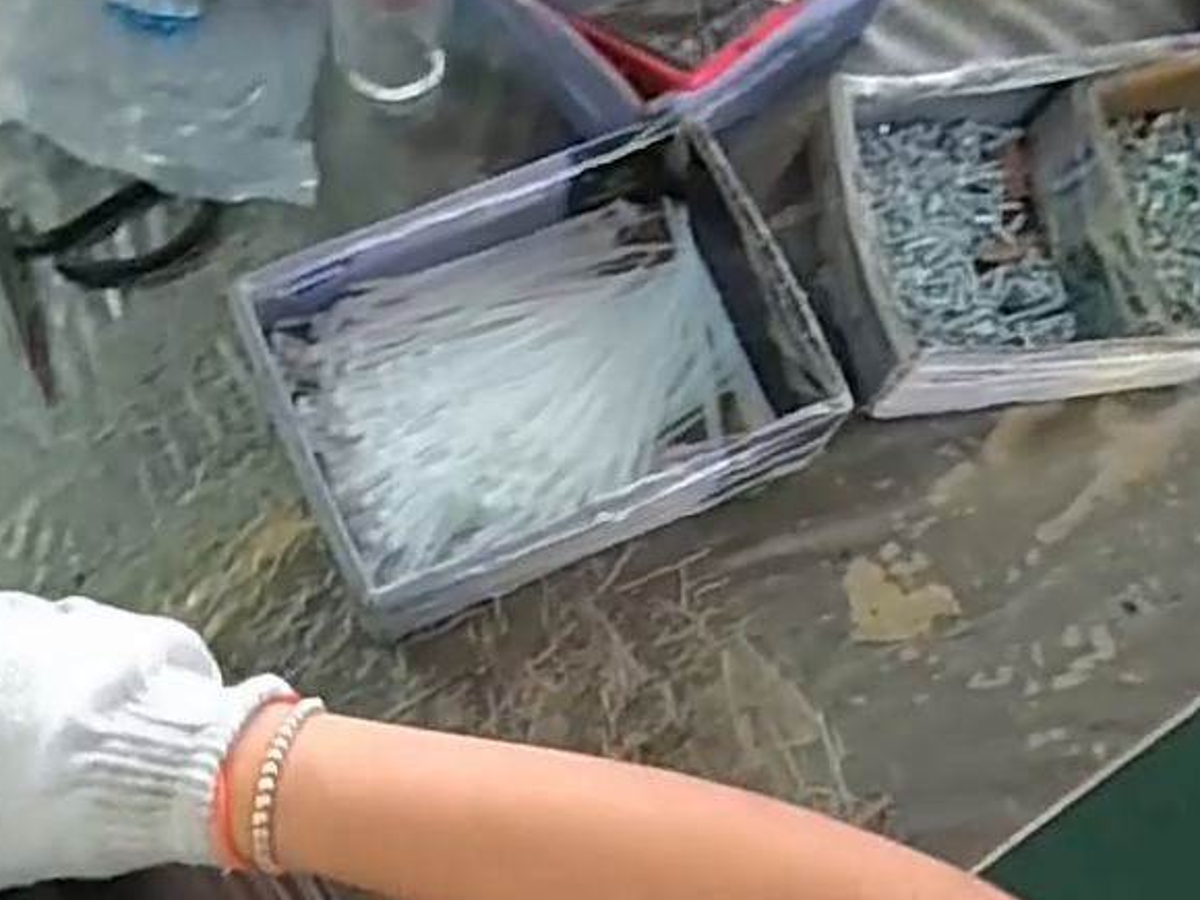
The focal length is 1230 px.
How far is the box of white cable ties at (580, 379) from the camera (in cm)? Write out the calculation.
Opposite edges: (293, 470), (785, 254)
Physical size ≈ 27.0 cm
Apparent size = √((785 − 293)² + (470 − 254)²) = 537 px
Depth = focal length × physical size ÷ apparent size = 1230 × 27.0 ÷ 537 = 61.8 cm
